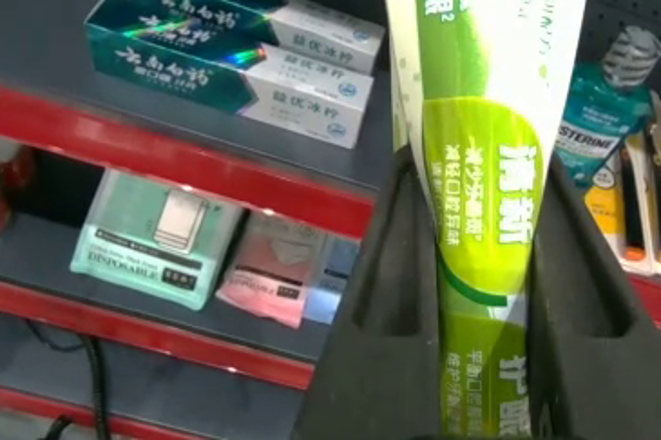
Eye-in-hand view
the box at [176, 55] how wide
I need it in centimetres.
6.0

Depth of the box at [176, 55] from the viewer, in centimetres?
45.2

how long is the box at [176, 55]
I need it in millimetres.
213

